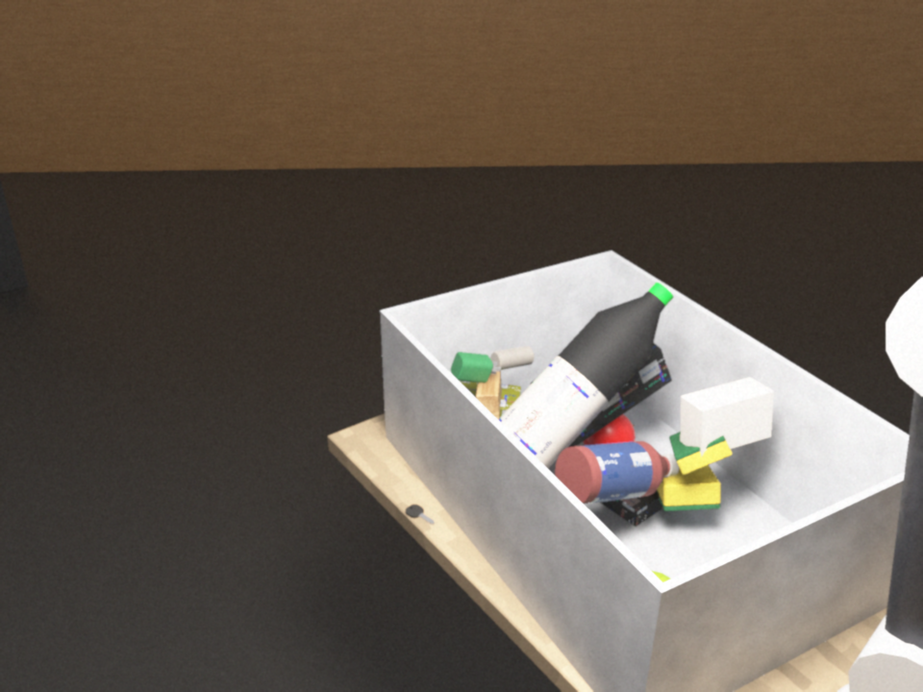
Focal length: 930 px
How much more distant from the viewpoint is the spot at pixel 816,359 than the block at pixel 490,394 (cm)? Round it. ~185 cm
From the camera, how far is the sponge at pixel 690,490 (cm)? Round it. ~118 cm
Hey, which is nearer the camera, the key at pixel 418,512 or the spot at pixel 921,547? the spot at pixel 921,547
